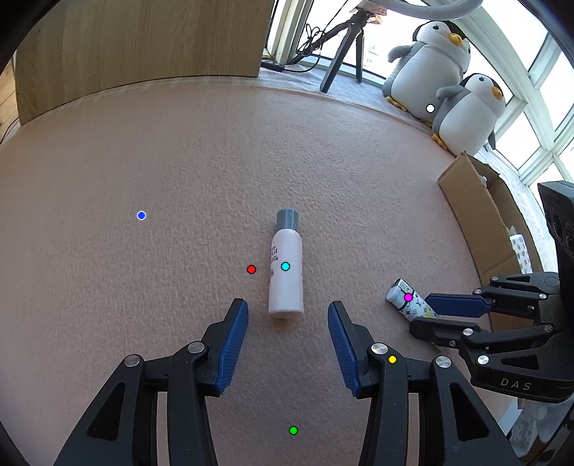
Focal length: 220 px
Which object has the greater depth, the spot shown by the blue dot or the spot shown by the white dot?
the spot shown by the white dot

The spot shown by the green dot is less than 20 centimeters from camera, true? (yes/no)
yes

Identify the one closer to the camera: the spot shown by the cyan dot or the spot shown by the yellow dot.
the spot shown by the yellow dot

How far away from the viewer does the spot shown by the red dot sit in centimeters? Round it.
14 centimeters

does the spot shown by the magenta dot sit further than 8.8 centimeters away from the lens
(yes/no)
yes

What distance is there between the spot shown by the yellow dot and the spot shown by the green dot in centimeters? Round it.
8 centimeters

